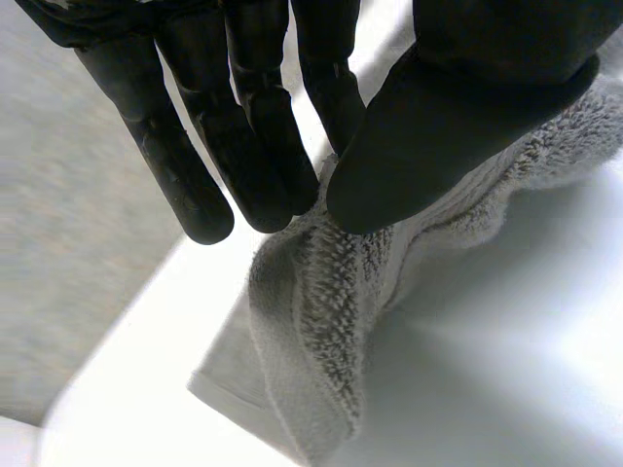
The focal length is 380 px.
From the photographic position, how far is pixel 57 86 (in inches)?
21.96

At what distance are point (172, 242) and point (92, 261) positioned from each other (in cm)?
12.9

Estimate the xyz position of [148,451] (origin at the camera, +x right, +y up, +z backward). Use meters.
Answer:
(-0.154, -0.202, -0.356)

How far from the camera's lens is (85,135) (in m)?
0.586

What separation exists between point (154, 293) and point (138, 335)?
0.274 ft

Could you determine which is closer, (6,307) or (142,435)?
(142,435)

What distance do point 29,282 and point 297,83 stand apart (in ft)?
1.899

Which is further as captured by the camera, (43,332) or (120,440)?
(43,332)

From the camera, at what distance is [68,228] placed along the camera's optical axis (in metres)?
0.595

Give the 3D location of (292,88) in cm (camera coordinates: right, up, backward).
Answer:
(-3.9, 29.4, -75.3)

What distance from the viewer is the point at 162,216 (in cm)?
66.6

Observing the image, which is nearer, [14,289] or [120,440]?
[120,440]

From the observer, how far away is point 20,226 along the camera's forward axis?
56.3cm

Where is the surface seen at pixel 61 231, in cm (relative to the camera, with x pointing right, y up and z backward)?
(-39.1, 0.9, -59.1)

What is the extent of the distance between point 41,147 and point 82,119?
71 millimetres

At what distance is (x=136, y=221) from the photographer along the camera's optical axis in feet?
2.121

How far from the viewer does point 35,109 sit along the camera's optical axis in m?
0.549

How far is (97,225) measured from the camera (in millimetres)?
616

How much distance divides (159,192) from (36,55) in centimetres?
25.1

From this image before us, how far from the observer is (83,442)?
1.521 ft

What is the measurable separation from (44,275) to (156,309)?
0.193 metres
